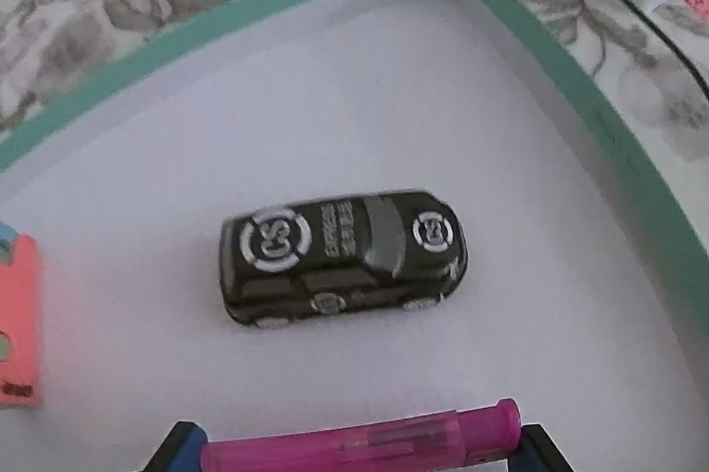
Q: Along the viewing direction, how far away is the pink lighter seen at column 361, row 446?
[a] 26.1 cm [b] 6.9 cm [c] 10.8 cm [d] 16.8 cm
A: [c]
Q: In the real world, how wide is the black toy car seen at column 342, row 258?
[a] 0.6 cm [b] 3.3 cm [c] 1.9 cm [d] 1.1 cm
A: [b]
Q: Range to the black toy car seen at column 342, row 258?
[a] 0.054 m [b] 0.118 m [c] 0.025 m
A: [b]
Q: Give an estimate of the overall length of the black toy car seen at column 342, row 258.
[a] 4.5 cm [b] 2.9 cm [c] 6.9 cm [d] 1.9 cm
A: [c]
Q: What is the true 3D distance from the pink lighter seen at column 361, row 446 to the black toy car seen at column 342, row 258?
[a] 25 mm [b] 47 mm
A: [b]
